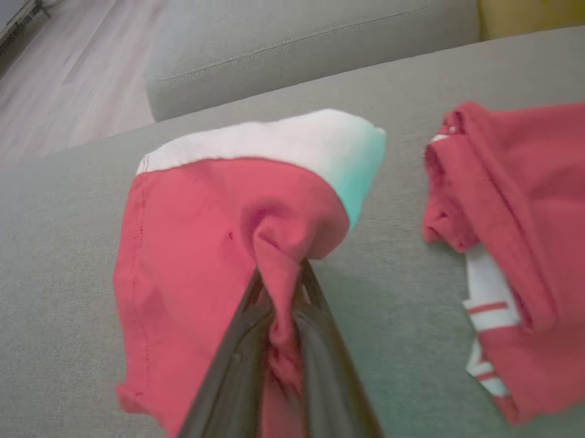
Q: Has the garment at pixel (205, 243) got more than 26 cm of space between it and the camera?
A: no
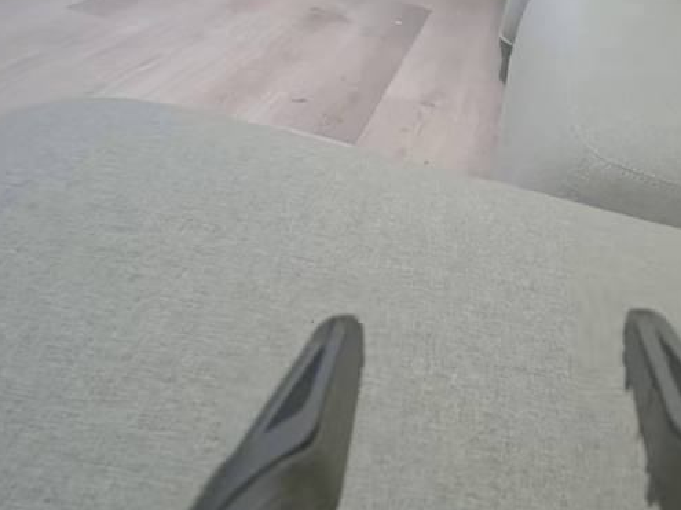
Q: Has point (66, 245) got more than 20 cm of space between it and the camera?
A: yes
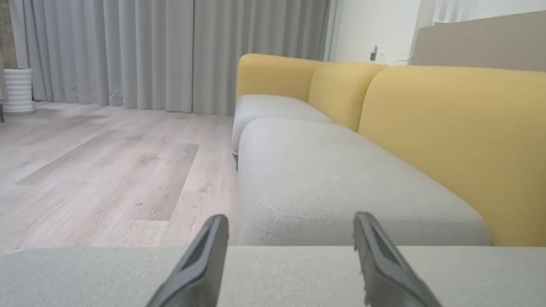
Q: Has point (350, 289) got more than 70 cm of space between it and the camera?
A: no
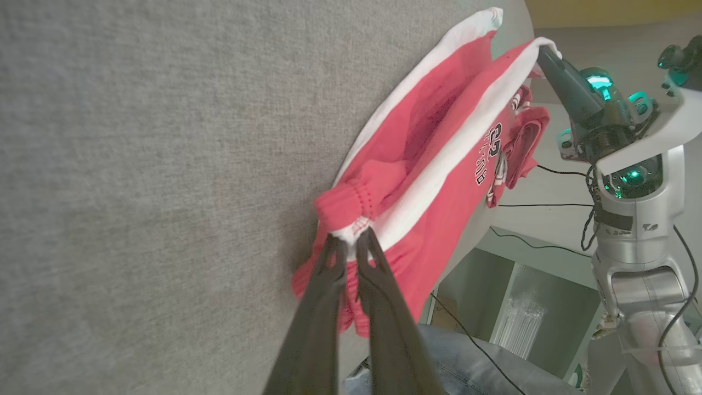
Q: Has the garment at pixel (438, 159) got more than 30 cm of space between it and the camera?
A: no
